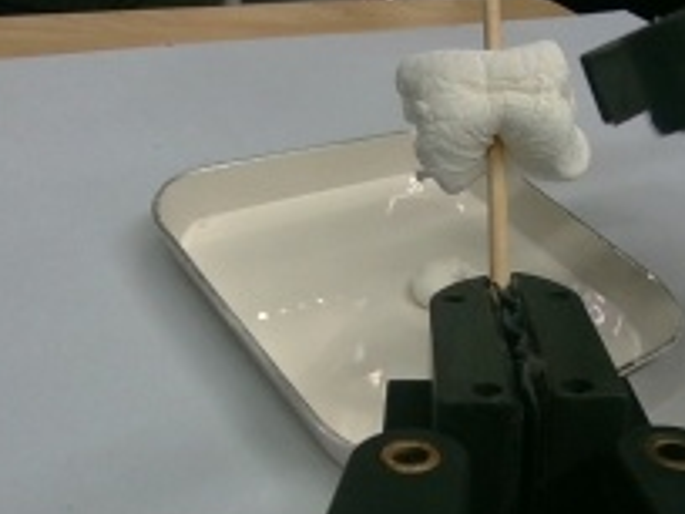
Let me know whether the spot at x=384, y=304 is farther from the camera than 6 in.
Yes

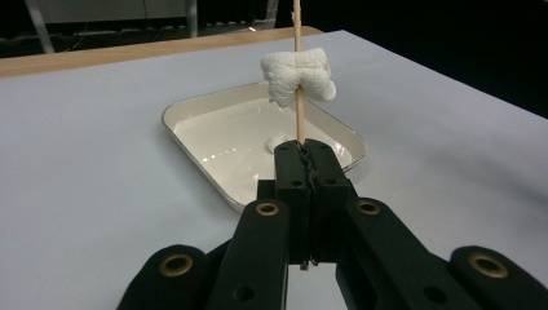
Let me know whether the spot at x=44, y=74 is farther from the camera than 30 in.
No

